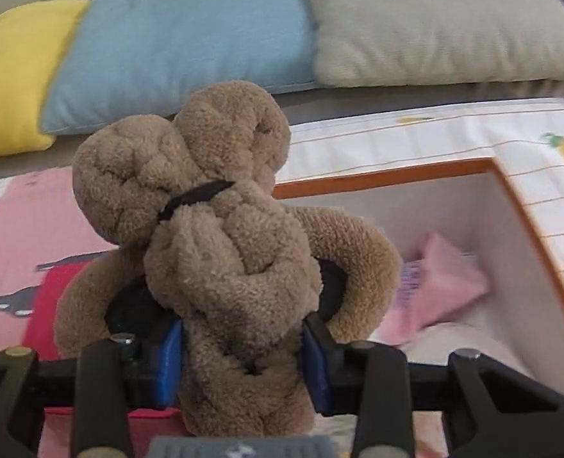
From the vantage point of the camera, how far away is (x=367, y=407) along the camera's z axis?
76 millimetres

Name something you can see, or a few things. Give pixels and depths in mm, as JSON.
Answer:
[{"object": "orange-rimmed box", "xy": [523, 222], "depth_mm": 308}, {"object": "plush bear", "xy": [214, 263], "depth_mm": 126}]

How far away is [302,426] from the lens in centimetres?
13.3

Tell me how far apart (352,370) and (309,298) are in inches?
1.32

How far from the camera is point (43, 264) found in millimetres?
498

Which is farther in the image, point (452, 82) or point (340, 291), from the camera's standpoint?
point (452, 82)

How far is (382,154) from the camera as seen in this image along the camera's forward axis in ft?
1.772

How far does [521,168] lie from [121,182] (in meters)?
0.480

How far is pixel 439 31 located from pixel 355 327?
0.539 meters

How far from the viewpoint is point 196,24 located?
25.59 inches

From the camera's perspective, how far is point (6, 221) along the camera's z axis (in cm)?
56.7

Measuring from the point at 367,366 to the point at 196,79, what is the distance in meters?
0.589

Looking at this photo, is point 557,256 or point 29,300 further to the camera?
point 29,300

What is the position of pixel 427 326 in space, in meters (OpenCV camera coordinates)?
(0.117, 0.078, 0.367)

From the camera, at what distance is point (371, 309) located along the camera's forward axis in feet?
0.511

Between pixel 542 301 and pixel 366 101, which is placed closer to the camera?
pixel 542 301

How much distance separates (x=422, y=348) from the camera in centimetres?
35.0

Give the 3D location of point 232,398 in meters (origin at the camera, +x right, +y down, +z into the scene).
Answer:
(-0.013, 0.046, 0.126)
